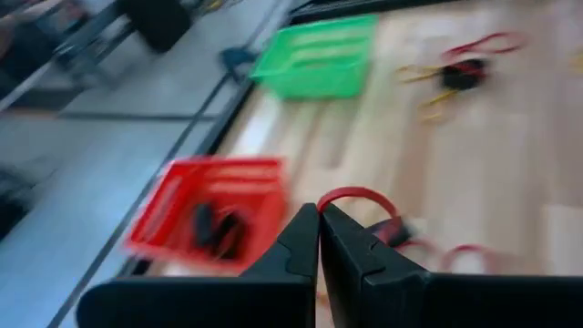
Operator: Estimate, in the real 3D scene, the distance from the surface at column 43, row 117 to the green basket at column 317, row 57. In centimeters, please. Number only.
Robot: 391.9
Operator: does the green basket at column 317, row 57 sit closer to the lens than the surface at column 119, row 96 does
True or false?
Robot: true
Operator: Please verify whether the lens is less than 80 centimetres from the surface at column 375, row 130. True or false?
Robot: true
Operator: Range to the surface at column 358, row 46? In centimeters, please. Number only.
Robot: 42.8
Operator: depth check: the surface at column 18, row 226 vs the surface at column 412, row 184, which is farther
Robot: surface at column 18, row 226
